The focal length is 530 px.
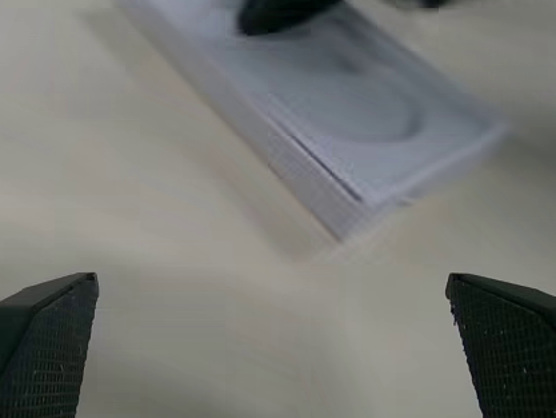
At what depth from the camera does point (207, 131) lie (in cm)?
21.0

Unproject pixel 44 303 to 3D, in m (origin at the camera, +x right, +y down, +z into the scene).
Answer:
(-0.035, 0.014, 0.074)

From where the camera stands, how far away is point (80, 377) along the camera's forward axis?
0.086 meters

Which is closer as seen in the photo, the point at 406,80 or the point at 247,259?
the point at 247,259

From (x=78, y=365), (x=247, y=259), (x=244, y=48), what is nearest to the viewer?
(x=78, y=365)

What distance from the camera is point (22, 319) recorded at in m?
0.068

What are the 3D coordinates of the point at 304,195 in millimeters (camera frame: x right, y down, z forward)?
(10, -5, 200)

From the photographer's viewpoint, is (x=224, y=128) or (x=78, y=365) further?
(x=224, y=128)

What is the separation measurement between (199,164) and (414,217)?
0.084m

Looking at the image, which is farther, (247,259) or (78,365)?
(247,259)

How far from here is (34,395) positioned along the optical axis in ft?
0.215

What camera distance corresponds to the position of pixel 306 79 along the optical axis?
234mm

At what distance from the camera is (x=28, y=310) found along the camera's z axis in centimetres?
7.0

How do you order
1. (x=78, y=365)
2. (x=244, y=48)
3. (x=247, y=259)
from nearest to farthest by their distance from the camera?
(x=78, y=365) → (x=247, y=259) → (x=244, y=48)

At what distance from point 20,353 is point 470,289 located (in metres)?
0.076

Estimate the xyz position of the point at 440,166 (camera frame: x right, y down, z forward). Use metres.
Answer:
(0.064, -0.017, 0.217)

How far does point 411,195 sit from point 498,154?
56 millimetres

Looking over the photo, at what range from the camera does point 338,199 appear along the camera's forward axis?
0.644ft

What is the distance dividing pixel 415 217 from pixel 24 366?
0.546 feet

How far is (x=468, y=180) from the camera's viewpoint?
22.4cm

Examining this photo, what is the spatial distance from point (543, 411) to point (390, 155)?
14.9 centimetres

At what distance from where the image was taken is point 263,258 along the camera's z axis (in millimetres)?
180

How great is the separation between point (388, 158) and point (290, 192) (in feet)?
0.140
